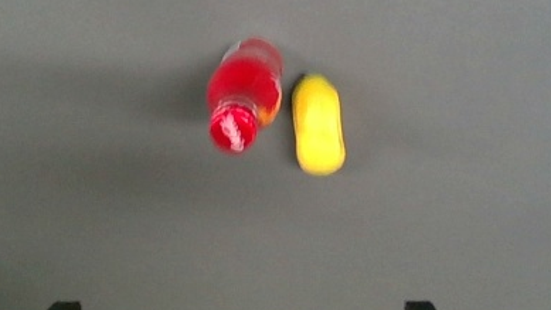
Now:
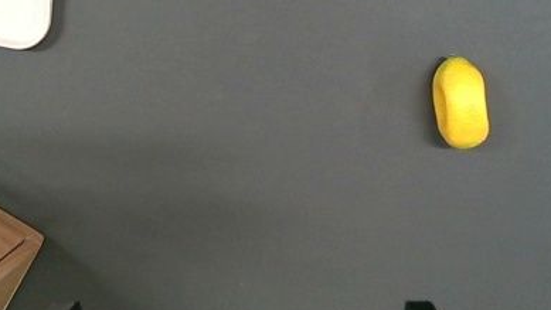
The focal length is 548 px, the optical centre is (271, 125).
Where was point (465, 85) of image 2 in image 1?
[319, 109]
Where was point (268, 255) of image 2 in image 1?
[124, 269]
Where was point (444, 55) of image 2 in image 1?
[305, 71]
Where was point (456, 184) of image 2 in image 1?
[319, 205]
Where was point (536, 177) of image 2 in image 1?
[401, 200]
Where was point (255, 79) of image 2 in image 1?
[103, 88]
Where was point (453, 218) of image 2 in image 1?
[316, 238]
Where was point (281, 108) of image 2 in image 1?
[132, 119]
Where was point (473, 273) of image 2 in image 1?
[337, 293]
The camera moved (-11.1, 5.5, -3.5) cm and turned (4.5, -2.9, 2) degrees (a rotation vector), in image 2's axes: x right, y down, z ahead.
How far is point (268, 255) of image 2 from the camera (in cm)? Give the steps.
In image 1: (124, 269)
Lens distortion: small
Without the rotation = (124, 269) rotated by (-4.5, 2.9, -2) degrees = (156, 319)
Parallax in x = 156 − 268 = -112 px
Pixels from centre = 156 − 271 = -115 px
Depth = (focal length × move right − pixels from centre × move ahead) ÷ parallax = (548 × (-11.1) − (-115) × (-3.5)) ÷ (-112) = (-6082.8 − 402.5) ÷ (-112) = -6485.3 ÷ (-112) = 57.9 cm
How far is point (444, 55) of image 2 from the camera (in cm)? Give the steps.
In image 1: (305, 71)
Lens distortion: small
Without the rotation = (305, 71) rotated by (-4.5, 2.9, -2) degrees = (332, 112)
Parallax in x = 332 − 444 = -112 px
Pixels from centre = 332 − 271 = 61 px
Depth = (focal length × move right − pixels from centre × move ahead) ÷ parallax = (548 × (-11.1) − 61 × (-3.5)) ÷ (-112) = (-6082.8 − (-213.5)) ÷ (-112) = -5869.3 ÷ (-112) = 52.4 cm
